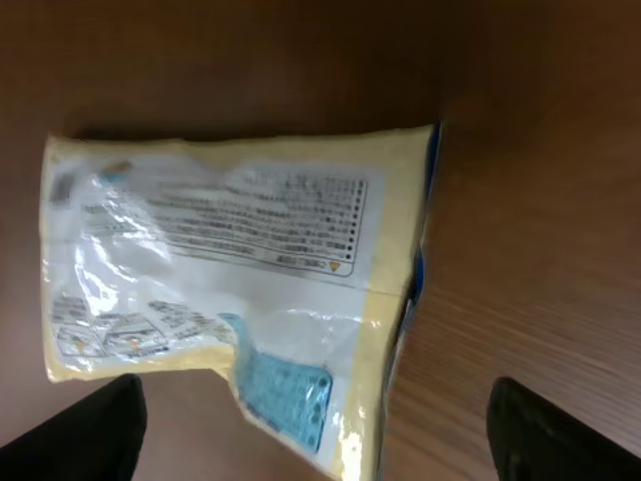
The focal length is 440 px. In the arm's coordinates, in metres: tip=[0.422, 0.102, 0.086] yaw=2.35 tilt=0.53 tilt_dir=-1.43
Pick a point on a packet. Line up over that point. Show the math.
Packet: at (231, 247)
Where the gripper would land: (409, 302)
Offset right in the picture ≈ -0.077 m
Offset up in the picture ≈ 0.019 m
Picture right, in the arm's axes = (cos(yaw), sin(yaw)) = (cos(2.35), sin(2.35)) = (-0.703, 0.711)
Picture up, in the arm's axes = (-sin(yaw), cos(yaw)) = (-0.711, -0.703)
Move = offset right × picture right + offset up × picture up = -0.077 × (-0.703, 0.711) + 0.019 × (-0.711, -0.703) = (0.041, -0.068) m
New position = tip + move = (0.422, 0.102) + (0.041, -0.068) = (0.463, 0.034) m
Distance to move = √(0.041² + (-0.068)²) = 0.079 m
Already lined up (within 0.02 m)? 0.079 ≥ 0.02, so no
